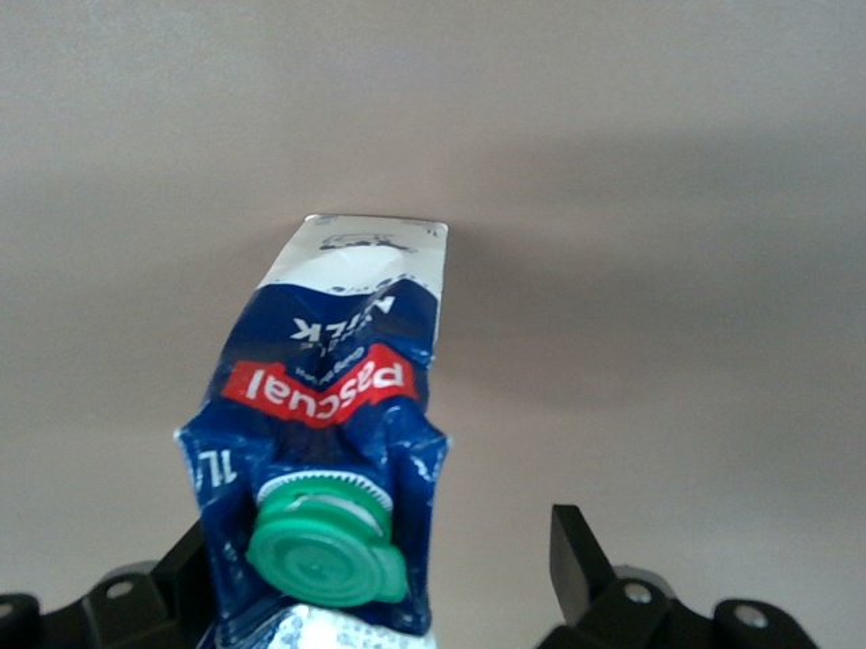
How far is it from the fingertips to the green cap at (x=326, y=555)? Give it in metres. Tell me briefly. Looks like 0.058 m.
